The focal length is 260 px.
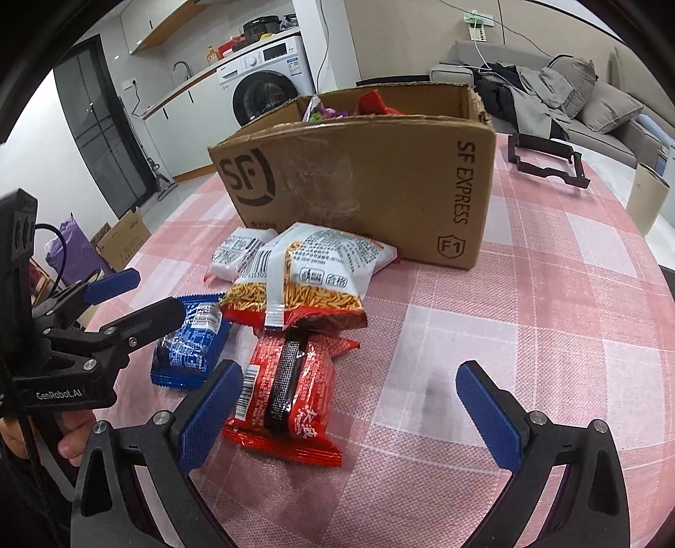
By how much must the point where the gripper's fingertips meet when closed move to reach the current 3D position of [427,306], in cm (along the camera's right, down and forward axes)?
(4.6, -2.7, 2.2)

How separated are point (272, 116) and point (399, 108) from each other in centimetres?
12.6

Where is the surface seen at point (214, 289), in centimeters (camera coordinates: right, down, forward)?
(-12.0, -0.1, 20.9)

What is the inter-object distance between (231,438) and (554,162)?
46.1 centimetres

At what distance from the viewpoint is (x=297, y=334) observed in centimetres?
12.0

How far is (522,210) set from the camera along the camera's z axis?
0.192m

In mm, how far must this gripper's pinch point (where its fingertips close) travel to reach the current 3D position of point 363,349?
16

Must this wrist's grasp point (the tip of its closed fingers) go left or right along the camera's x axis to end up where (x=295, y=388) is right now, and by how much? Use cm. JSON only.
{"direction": "left", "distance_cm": 2.4}

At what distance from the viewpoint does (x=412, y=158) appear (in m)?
0.113

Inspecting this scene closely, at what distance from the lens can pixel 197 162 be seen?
69.28 inches

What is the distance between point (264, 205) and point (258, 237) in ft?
0.082

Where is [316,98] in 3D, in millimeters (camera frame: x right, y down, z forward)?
(-26, -154, 164)

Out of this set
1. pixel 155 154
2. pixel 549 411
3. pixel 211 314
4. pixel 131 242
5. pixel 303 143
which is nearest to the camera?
pixel 549 411

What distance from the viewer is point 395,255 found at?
16.6cm

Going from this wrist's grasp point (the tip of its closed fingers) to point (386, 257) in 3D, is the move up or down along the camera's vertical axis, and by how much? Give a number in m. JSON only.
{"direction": "up", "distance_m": 0.057}

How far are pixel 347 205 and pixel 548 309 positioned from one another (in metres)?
0.147

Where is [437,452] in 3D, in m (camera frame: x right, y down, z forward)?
(0.042, 0.077, 0.100)

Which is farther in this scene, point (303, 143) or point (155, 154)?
point (155, 154)

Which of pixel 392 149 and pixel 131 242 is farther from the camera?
pixel 131 242

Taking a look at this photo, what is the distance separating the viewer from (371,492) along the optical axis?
0.307ft

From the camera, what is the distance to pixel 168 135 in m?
1.537

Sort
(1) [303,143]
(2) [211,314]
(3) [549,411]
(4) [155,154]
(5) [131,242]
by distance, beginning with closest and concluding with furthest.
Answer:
1. (3) [549,411]
2. (1) [303,143]
3. (2) [211,314]
4. (5) [131,242]
5. (4) [155,154]

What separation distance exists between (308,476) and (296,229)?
128 mm

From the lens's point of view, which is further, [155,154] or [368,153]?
[155,154]

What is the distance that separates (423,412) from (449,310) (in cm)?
6.2

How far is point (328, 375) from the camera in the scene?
11.5 centimetres

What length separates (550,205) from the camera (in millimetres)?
191
